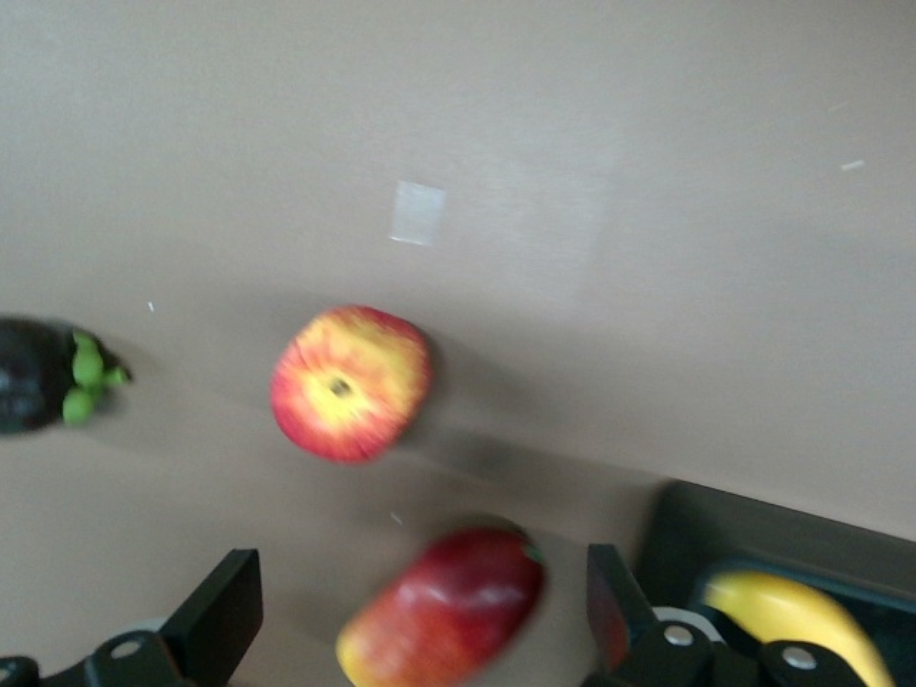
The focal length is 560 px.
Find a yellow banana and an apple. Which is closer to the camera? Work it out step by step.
Yellow banana: pixel (770, 607), depth ≈ 27.3 cm
Apple: pixel (354, 372), depth ≈ 23.5 cm
Depths: 23.5 < 27.3
Answer: apple
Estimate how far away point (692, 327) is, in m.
0.286
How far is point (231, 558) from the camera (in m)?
0.141
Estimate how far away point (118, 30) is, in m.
0.282
